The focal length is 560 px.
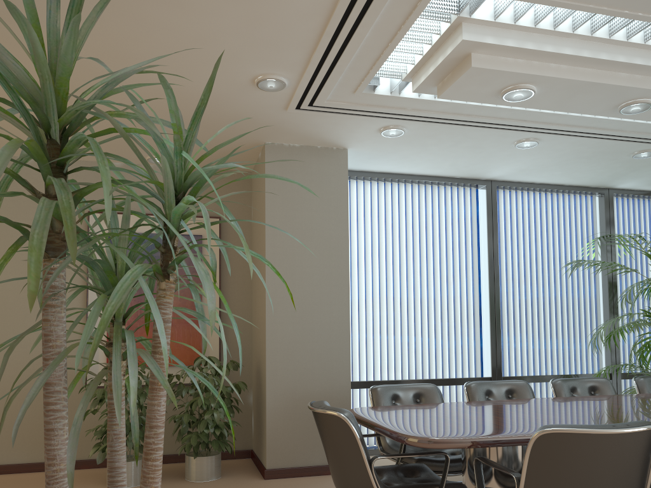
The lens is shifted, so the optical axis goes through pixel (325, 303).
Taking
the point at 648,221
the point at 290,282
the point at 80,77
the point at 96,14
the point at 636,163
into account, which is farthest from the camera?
the point at 648,221

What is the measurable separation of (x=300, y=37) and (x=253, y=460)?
3966 mm

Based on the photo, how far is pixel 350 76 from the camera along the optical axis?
3.87 metres

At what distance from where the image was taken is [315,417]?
3.24 m

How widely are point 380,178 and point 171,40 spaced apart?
3165 millimetres

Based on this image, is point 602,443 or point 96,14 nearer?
point 96,14

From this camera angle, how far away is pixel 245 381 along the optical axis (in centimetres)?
588

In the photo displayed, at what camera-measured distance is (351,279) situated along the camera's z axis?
6058 mm

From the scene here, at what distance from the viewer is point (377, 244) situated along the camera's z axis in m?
6.19

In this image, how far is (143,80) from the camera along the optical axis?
3892 mm

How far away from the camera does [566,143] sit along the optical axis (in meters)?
5.26

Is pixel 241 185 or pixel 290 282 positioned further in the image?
pixel 241 185

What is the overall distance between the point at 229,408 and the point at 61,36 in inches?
173

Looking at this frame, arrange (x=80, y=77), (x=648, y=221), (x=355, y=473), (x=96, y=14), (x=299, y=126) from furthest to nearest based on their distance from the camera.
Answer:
1. (x=648, y=221)
2. (x=299, y=126)
3. (x=80, y=77)
4. (x=355, y=473)
5. (x=96, y=14)

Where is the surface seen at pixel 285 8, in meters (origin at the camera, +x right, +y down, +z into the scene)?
(-0.22, -1.61, 3.06)

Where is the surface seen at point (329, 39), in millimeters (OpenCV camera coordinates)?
(25, -1583, 3352)

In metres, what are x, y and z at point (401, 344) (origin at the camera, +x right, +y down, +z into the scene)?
(0.84, 0.46, 6.22)

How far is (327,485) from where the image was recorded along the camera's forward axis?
15.5 feet

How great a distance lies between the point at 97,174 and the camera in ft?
18.5

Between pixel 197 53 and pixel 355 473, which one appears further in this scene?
pixel 197 53

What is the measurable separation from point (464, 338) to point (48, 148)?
5.68m

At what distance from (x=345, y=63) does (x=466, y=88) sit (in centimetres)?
80

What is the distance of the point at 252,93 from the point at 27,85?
3.22m
